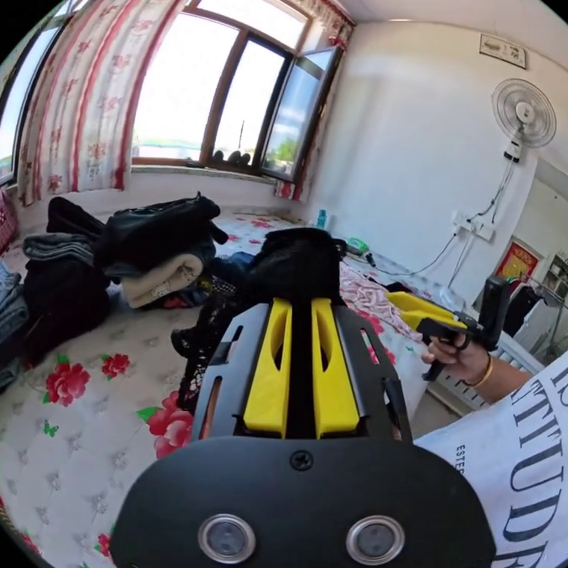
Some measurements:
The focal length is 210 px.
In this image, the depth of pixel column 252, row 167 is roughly 208.5 centimeters.
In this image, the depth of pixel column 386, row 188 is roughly 153.5 centimeters.
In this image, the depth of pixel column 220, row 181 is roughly 173.1 centimeters.
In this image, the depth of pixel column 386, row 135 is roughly 139.7 centimeters.
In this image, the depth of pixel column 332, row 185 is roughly 187.4 centimeters.
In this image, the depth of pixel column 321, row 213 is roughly 191.2 centimeters.
